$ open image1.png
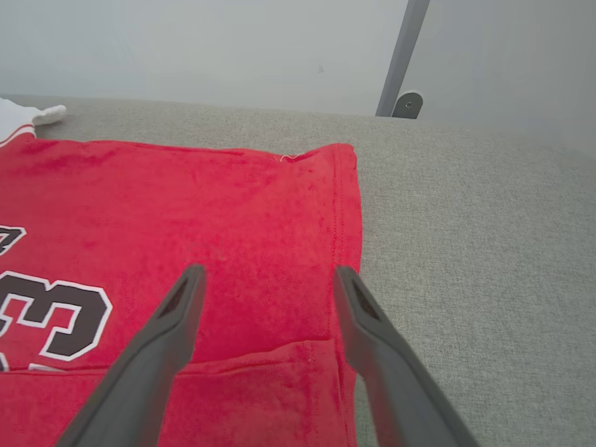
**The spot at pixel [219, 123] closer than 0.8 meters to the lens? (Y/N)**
Y

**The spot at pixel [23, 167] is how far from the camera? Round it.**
I'd say 0.24 meters.

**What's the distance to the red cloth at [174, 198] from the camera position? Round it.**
0.24 meters or so.

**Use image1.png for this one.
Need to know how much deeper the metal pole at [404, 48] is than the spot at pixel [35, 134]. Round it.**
My estimate is 0.20 meters.

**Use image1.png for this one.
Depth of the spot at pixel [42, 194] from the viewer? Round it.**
That's 0.23 meters.

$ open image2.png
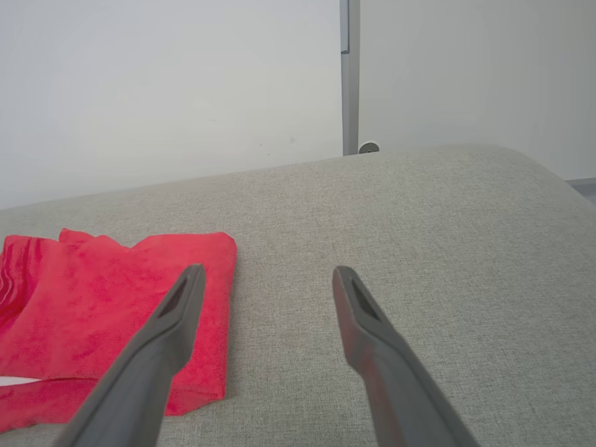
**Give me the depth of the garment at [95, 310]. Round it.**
0.22 meters, roughly.

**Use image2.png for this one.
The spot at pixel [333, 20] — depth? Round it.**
Maybe 0.54 meters.

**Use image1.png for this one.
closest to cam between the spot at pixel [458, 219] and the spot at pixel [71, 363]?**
The spot at pixel [71, 363] is closer.

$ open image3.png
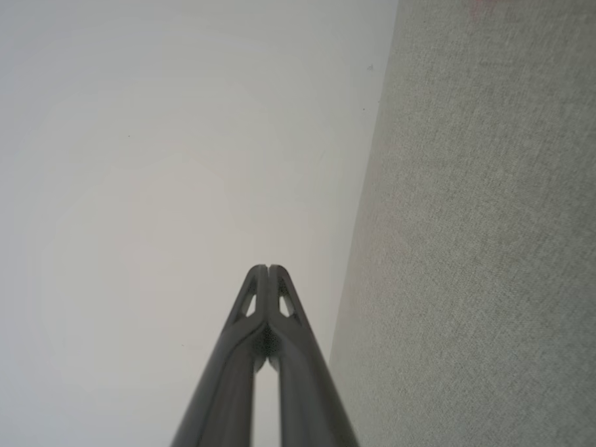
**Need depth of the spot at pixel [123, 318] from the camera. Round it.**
That's 0.69 meters.

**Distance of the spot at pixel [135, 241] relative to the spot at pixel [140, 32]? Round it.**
It comes to 0.38 meters.

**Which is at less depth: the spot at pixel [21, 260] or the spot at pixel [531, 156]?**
Going with the spot at pixel [531, 156].

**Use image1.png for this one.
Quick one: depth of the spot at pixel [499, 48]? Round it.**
The depth is 0.54 meters.

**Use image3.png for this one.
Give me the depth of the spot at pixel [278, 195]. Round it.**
The depth is 0.62 meters.

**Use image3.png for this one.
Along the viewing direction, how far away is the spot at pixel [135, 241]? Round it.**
Roughly 0.62 meters.

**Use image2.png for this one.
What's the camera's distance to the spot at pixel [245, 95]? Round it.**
Estimated at 0.60 meters.

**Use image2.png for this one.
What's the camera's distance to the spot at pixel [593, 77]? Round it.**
About 0.69 meters from the camera.

